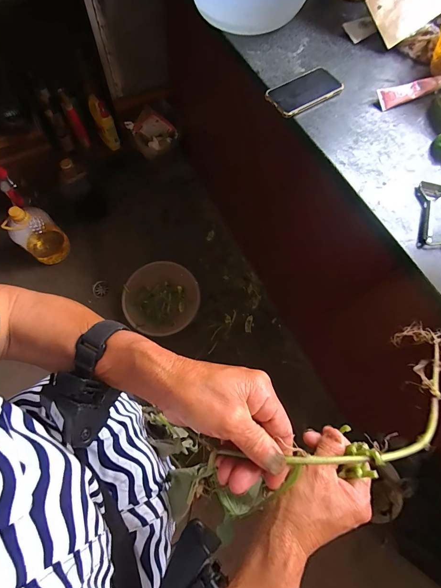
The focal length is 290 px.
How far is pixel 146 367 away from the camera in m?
0.235

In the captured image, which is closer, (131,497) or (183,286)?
(131,497)

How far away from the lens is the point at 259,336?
1.276 m

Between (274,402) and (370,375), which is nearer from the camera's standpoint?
(274,402)

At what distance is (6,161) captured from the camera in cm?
112.8

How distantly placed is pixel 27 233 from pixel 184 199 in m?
0.727

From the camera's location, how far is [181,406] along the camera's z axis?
22.4 centimetres

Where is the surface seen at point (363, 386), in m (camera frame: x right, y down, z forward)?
(0.500, 0.318, 1.150)

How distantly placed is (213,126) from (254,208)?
42.9cm

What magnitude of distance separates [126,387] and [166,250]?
1.283 meters

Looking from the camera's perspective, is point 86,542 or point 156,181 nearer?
point 86,542

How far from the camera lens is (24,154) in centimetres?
112.6

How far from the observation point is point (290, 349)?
127.4 cm

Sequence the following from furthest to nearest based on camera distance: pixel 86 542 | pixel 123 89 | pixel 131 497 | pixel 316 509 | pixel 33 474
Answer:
1. pixel 123 89
2. pixel 131 497
3. pixel 316 509
4. pixel 86 542
5. pixel 33 474

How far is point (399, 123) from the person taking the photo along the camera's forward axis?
1.920 feet

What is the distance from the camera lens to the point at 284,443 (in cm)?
24.2

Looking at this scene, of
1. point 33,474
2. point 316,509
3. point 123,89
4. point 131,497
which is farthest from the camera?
point 123,89

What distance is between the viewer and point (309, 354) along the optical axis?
4.110ft

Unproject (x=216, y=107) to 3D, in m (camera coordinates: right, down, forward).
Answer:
(-0.030, -0.863, 1.281)

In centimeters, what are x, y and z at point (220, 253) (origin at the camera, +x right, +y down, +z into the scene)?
(-1.6, -20.7, 140.2)

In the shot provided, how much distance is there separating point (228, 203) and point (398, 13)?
89.5 centimetres

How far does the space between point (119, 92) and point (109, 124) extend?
136mm

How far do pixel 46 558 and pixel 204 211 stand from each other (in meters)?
1.387
